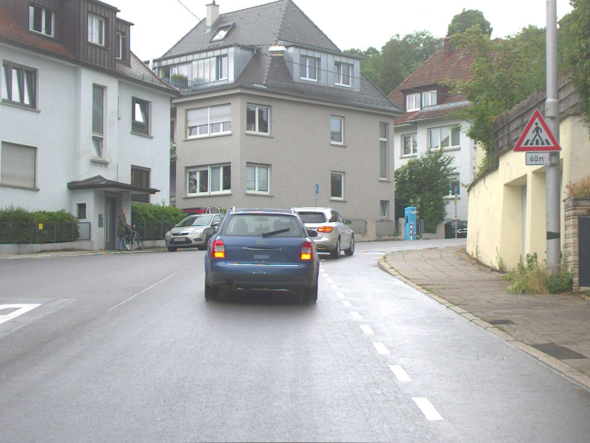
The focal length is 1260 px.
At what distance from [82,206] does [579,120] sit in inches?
1240

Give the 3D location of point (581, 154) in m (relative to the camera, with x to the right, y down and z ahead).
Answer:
(5.00, -1.16, 22.16)

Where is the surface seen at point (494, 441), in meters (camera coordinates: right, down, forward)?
(1.31, 1.43, 8.30)

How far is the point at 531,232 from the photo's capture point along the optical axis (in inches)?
1110

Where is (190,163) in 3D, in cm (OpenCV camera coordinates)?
(-552, -304, 6673)

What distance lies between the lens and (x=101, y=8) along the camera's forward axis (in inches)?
2032

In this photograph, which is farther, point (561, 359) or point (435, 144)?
point (435, 144)

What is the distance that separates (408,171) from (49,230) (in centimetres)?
3233

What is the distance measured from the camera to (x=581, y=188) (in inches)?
863

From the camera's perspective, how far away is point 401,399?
33.1ft

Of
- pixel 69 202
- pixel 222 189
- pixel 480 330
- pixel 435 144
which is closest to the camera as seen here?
pixel 480 330

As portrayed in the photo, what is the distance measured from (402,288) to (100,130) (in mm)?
30082

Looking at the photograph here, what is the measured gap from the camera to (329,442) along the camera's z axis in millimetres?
8137

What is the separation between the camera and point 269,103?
64.5m

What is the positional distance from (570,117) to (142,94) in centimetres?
3374

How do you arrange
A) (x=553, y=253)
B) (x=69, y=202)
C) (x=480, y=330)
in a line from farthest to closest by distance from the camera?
(x=69, y=202) → (x=553, y=253) → (x=480, y=330)

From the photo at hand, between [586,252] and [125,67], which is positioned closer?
[586,252]

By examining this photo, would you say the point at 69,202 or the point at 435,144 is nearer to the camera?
the point at 69,202

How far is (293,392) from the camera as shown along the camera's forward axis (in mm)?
10223

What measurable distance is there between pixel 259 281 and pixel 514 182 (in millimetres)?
11888

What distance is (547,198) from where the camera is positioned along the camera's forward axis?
82.6 ft

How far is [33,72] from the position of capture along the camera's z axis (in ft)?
157

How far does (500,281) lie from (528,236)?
358 centimetres
